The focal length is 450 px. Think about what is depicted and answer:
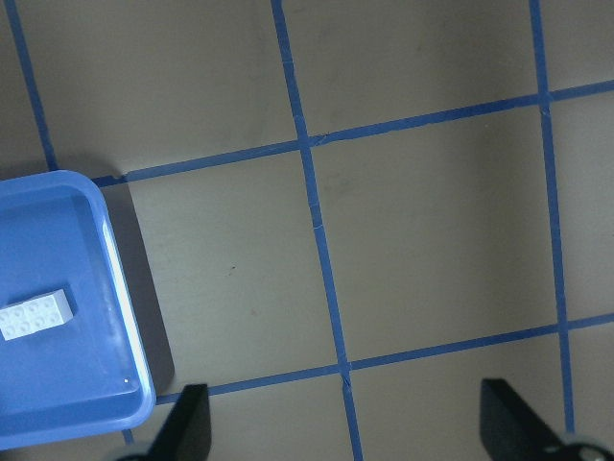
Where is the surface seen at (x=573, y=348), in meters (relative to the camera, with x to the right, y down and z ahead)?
(0.286, 0.127, 0.481)

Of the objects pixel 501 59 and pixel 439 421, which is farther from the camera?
pixel 439 421

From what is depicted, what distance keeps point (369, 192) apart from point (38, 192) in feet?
1.029

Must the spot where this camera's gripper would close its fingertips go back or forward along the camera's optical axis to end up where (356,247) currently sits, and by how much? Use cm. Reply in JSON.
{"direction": "forward", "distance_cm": 29.5}

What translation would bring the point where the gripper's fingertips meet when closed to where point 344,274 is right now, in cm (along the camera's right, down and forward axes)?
(2.5, -1.3, 30.0)

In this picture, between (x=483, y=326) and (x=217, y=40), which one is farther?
(x=483, y=326)

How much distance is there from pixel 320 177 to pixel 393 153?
75 millimetres

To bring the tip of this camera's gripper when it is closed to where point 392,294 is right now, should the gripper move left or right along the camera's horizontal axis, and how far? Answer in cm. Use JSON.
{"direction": "right", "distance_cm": 7.5}

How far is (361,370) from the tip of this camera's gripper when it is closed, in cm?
33.6

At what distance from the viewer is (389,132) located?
43.5cm

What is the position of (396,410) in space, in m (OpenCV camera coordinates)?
(0.096, 0.197, 0.489)

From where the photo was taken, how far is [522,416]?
11.9 cm

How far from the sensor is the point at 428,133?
0.436 metres

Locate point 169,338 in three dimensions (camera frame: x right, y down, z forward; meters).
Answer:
(-0.146, 0.113, 0.468)

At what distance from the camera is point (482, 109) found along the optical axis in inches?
17.04

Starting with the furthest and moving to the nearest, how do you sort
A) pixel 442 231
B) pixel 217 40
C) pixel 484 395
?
pixel 442 231, pixel 217 40, pixel 484 395

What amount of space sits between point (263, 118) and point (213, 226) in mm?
117

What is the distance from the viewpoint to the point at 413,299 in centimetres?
46.6

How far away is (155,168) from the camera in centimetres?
43.6

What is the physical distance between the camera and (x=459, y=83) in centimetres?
42.8

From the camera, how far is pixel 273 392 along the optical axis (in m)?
0.482

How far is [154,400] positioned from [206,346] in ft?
0.235

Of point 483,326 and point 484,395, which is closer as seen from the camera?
point 484,395

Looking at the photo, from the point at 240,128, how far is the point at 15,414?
38.9 centimetres

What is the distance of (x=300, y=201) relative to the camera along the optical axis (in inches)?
17.53

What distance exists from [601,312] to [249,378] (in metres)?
0.381

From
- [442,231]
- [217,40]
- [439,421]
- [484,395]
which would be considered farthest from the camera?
[439,421]
